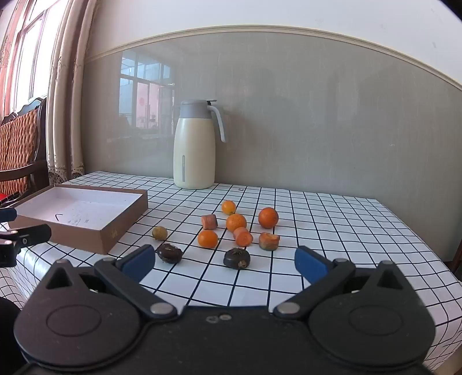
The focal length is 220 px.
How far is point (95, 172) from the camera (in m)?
0.82
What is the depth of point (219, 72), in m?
0.64
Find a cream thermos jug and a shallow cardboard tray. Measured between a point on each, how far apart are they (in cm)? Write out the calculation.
Cream thermos jug: at (195, 134), depth ≈ 60.8 cm
Shallow cardboard tray: at (85, 218), depth ≈ 41.6 cm
Offset in the image plane ≈ 32.6 cm
Depth offset = 60.8 − 41.6 = 19.2 cm
Total distance = √(offset in the image plane² + depth offset²) = √(32.6² + 19.2²) = 37.8 cm
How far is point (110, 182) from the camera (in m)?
0.69
